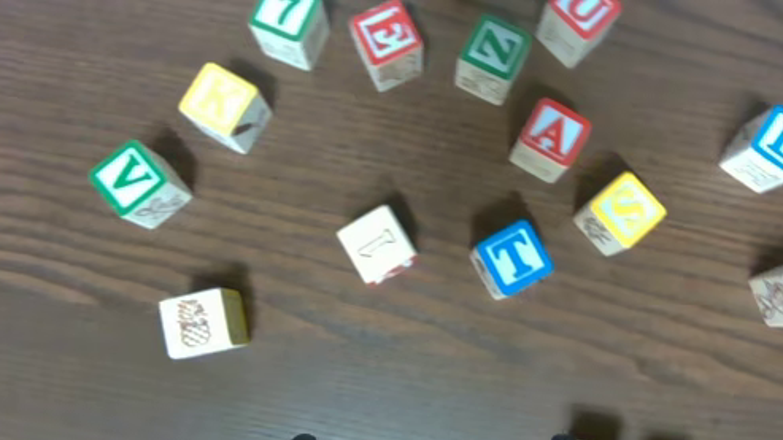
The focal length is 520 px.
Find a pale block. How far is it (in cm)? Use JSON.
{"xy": [204, 320], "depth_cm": 25.3}
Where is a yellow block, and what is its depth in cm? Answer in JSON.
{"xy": [221, 94], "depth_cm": 26.4}
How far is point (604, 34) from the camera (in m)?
0.292
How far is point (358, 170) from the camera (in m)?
0.294
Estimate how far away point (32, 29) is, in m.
0.296
